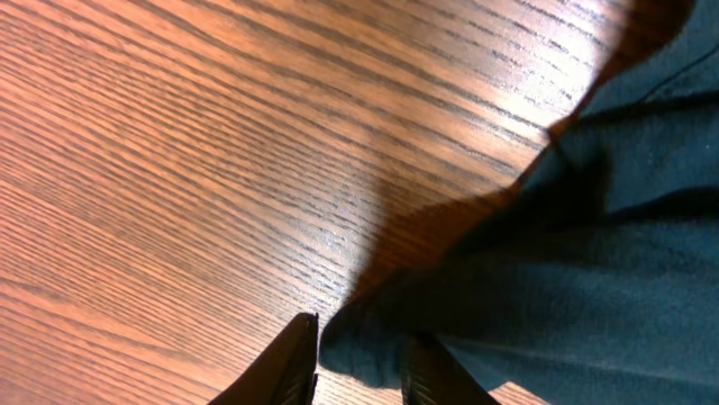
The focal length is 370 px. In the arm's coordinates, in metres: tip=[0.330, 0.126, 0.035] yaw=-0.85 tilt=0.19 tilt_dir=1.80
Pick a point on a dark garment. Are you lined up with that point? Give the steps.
Dark garment: pixel (565, 302)
Spot straight below the gripper: (378, 254)
Error right in the image ~ 0.061 m
Error up in the image ~ -0.003 m
Image right, in the arm's axes = (cos(yaw), sin(yaw)) = (cos(-0.85), sin(-0.85)) = (0.660, -0.751)
Image up, in the arm's axes = (-sin(yaw), cos(yaw)) = (0.751, 0.660)
Move = error right * image right + error up * image up = 0.061 * (0.660, -0.751) + (-0.003) * (0.751, 0.660) = (0.038, -0.048) m
Goal = tip + move = (0.330, 0.126) + (0.038, -0.048) = (0.368, 0.078) m
Length of the move = sqrt(0.038**2 + (-0.048)**2) = 0.061 m
Lined up (within 0.02 m)? 0.061 >= 0.02, so no
